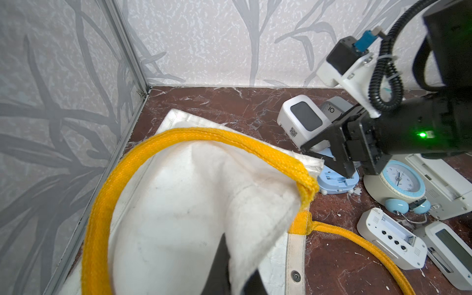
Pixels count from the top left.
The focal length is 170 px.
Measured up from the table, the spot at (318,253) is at 0.0 cm.
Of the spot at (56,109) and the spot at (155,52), the spot at (155,52) is lower.
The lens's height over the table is 33.4 cm.
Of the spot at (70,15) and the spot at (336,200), the spot at (70,15) is higher.
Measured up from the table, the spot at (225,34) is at 14.0 cm.
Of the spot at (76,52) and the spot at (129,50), the spot at (76,52) is higher.
